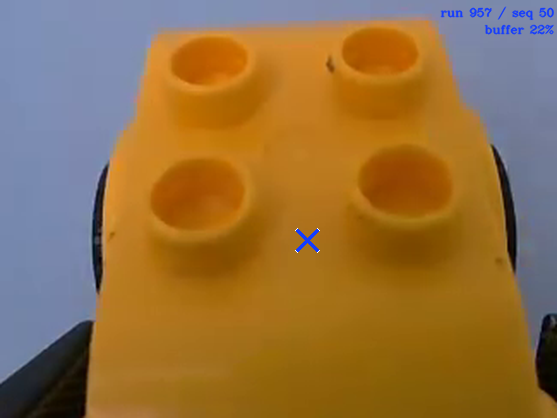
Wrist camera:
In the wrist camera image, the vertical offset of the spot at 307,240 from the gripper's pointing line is 3.4 cm up.
